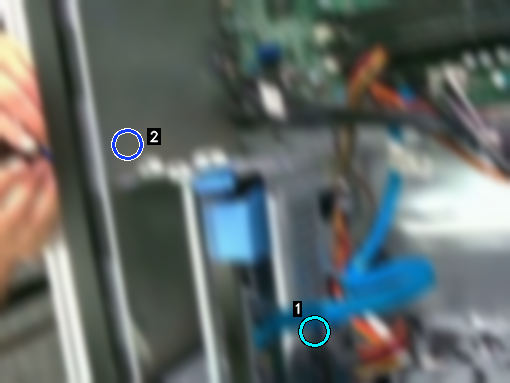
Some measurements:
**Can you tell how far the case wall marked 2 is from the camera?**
approx. 235 mm

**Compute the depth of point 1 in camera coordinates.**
approx. 229 mm

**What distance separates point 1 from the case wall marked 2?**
approx. 136 mm

